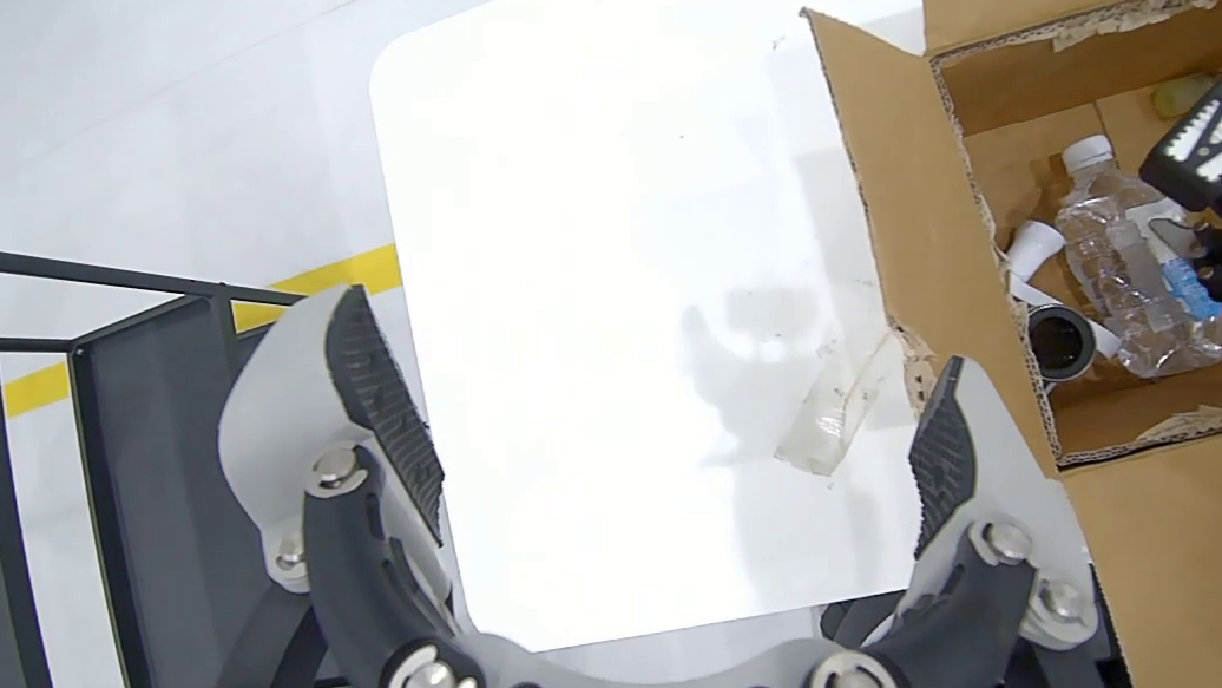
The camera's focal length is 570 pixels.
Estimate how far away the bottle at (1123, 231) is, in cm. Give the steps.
Real span: about 17.6 cm
Opposite edges: (1085, 138), (1181, 370)
Span in pixels = sqrt((1181 - 1085)^2 + (370 - 138)^2) = 251 px
Distance = focal length * real span / span in pixels = 570 * 17.6 / 251 = 40.0 cm
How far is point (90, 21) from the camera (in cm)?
148.2
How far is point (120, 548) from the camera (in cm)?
93.9
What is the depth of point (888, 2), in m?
0.47
